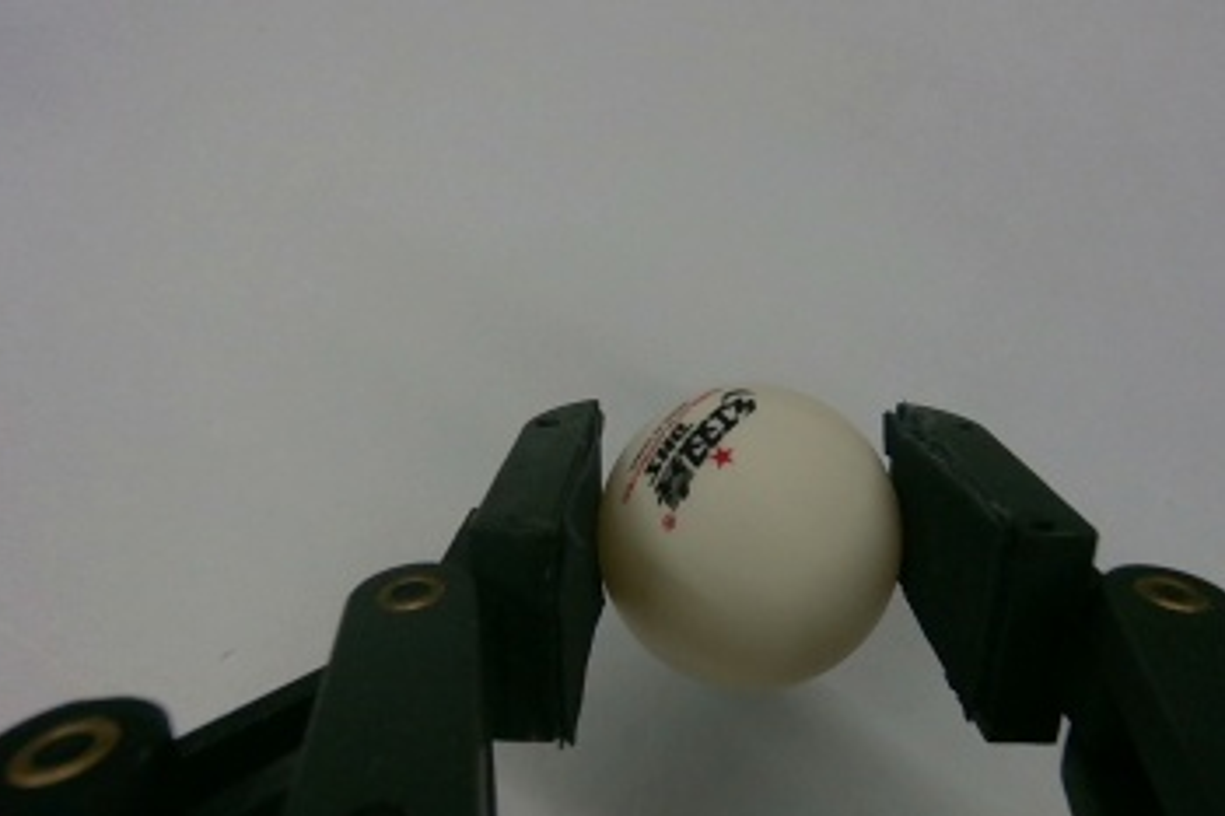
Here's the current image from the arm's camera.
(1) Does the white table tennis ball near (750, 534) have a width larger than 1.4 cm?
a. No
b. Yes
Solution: b.
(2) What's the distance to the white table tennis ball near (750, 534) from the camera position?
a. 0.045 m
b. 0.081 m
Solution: b.
